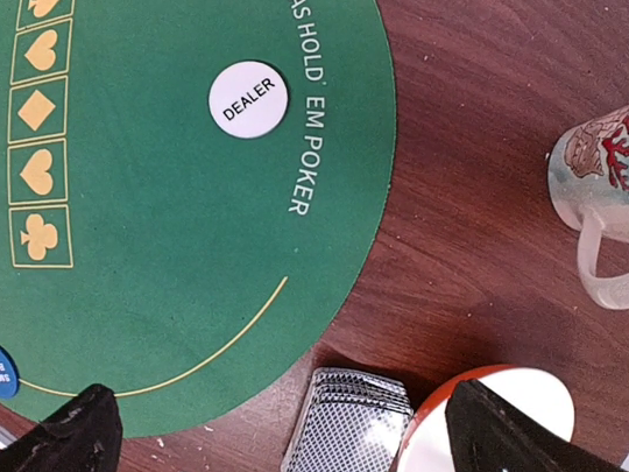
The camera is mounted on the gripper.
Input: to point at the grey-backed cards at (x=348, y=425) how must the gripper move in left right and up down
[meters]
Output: Right: 0.041 m, down: 0.121 m.
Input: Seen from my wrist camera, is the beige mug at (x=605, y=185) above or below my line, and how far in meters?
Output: Up: 0.031 m.
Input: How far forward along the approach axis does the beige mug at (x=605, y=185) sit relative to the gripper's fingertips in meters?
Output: 0.087 m.
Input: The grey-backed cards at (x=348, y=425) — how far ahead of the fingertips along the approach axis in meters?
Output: 0.076 m.
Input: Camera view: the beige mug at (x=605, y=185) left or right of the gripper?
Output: Right.
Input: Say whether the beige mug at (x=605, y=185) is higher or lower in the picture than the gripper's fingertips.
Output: Higher.
